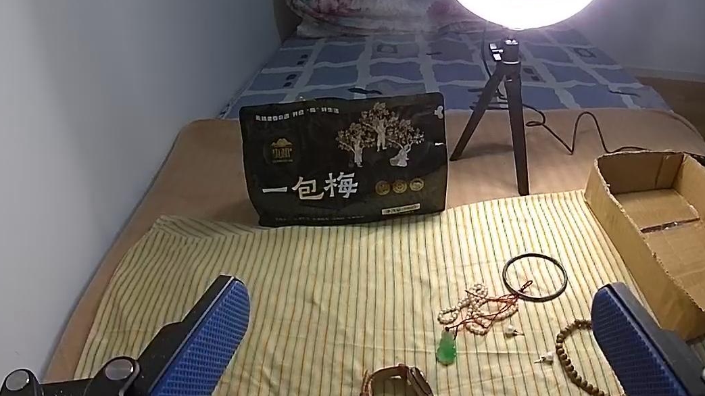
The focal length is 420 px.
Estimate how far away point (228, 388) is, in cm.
29.9
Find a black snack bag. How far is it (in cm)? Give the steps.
Position in the image: (326, 160)
Edge pixels: (245, 167), (447, 152)
Apparent size = √((447 − 245)² + (167 − 152)²) = 203 px
Real size ≈ 23.2 cm
Distance = focal length × real size ÷ apparent size = 420 × 23.2 ÷ 203 = 48.0 cm
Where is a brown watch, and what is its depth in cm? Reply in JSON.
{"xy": [401, 370], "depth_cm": 31.0}
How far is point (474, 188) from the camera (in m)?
0.553
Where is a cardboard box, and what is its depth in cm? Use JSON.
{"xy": [701, 261], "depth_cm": 40.3}
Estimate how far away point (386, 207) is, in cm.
48.3
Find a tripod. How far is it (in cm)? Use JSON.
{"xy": [509, 71], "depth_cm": 50.9}
